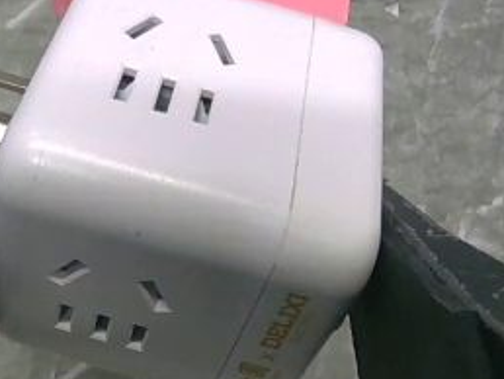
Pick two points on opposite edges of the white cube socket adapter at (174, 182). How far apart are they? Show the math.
True size: about 5.5 cm
Edges: (6, 134), (378, 241)
Apparent size = sqrt((378 - 6)^2 + (241 - 134)^2) = 387 px
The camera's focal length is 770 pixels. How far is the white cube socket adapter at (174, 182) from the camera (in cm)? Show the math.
Depth = focal length * true size / apparent size = 770 * 5.5 / 387 = 10.9 cm
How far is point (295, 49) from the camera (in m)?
0.130
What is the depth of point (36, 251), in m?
0.115
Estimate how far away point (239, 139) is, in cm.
11.4
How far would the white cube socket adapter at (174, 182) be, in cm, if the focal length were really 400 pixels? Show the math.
Depth = focal length * true size / apparent size = 400 * 5.5 / 387 = 5.7 cm
